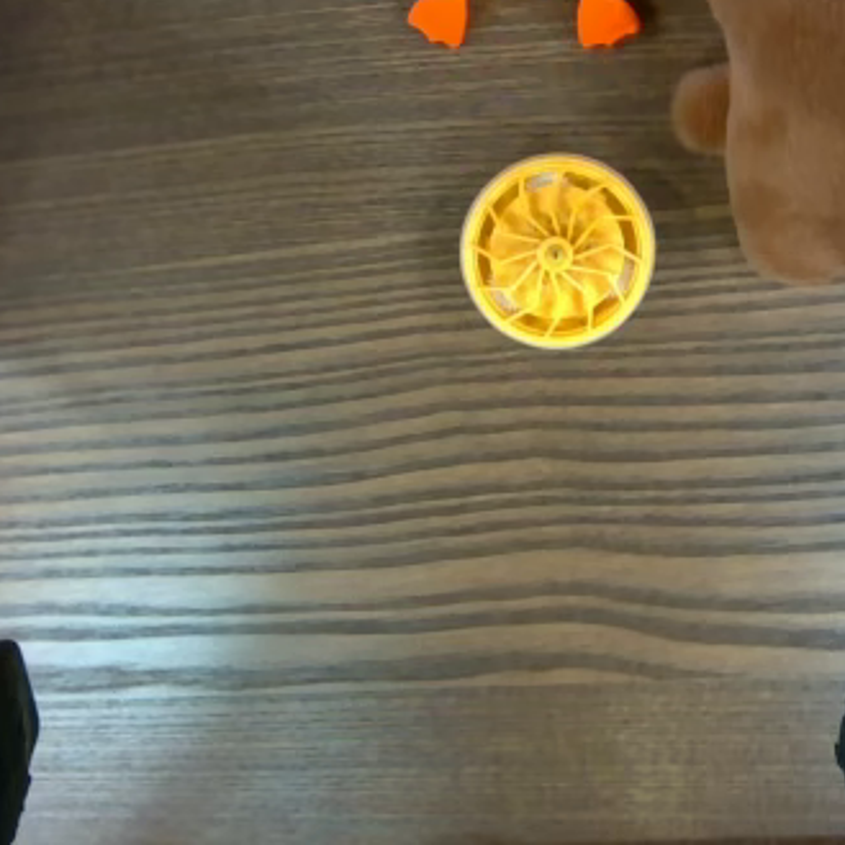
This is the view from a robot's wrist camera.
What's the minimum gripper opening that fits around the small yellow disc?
Approximately 50 millimeters.

